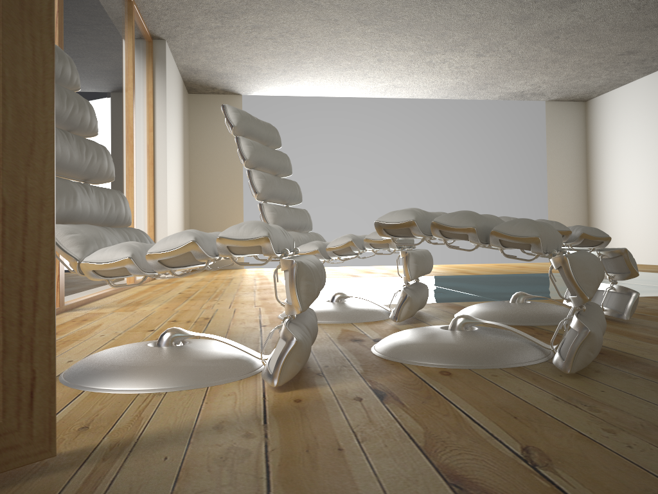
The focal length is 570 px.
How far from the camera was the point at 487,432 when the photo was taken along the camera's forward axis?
100 centimetres

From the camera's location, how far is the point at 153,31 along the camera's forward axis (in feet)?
18.4

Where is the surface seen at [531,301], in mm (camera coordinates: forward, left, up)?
(2500, -890, -316)

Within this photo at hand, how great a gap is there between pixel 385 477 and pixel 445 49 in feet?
19.8

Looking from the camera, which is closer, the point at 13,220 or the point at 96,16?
the point at 13,220

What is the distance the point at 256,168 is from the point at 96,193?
3.70ft

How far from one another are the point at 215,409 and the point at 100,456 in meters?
0.29

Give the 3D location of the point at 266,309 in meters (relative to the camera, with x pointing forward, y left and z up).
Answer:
(2.97, 0.32, -0.41)

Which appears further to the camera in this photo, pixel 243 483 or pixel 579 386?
pixel 579 386

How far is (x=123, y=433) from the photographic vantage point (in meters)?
1.03

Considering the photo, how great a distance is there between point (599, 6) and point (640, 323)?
3.97 metres

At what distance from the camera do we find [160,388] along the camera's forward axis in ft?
4.32

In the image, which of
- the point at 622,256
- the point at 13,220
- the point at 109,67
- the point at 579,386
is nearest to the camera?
the point at 13,220

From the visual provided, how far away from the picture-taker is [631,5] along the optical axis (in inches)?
203

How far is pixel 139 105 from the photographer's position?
5.17 metres

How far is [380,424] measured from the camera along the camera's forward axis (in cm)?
106

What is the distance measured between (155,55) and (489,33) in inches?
135

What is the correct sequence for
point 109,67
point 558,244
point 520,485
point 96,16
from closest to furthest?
point 520,485
point 558,244
point 96,16
point 109,67

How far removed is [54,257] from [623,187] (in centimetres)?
834

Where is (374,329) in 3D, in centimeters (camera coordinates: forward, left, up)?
(221, -18, -39)

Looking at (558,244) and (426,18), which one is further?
(426,18)

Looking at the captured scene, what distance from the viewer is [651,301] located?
9.93 feet

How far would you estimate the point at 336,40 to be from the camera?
234 inches
